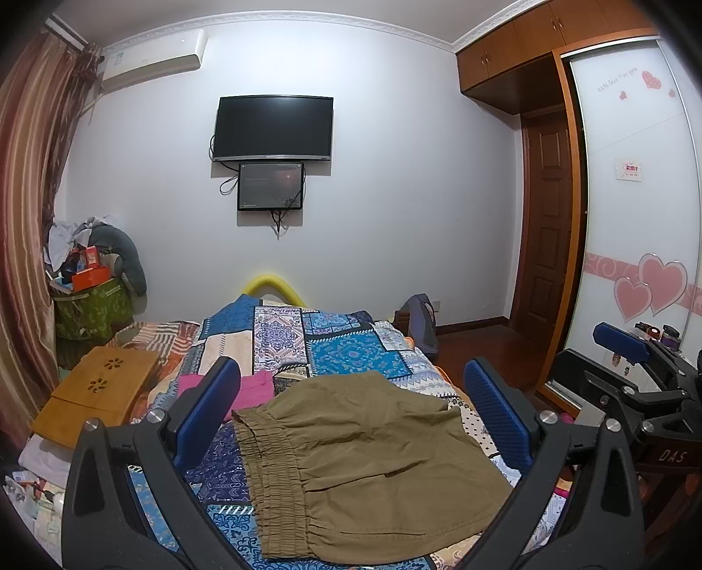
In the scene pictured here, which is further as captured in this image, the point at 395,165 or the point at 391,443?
the point at 395,165

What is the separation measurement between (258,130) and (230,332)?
121.9 cm

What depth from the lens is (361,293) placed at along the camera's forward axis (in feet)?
6.15

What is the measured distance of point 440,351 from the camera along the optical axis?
6.162 feet

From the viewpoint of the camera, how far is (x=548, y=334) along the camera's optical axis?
174.9 centimetres

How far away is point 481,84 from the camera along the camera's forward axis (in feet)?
4.72

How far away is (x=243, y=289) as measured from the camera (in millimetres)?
1642

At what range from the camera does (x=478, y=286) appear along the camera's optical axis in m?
2.17

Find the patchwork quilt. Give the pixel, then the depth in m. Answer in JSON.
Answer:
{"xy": [351, 351], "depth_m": 0.770}

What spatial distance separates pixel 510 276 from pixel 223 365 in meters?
2.64

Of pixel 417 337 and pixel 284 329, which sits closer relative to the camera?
pixel 284 329

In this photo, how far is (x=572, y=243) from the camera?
1005 mm

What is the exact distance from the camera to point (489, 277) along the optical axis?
2182mm

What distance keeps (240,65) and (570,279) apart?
2354 mm

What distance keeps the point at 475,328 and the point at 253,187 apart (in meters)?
2.12

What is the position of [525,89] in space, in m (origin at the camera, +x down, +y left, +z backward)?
(-1.437, -1.289, -1.287)

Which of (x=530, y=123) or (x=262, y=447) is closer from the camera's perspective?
(x=262, y=447)

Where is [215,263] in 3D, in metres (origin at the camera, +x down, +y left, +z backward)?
(-0.126, 0.867, -1.555)
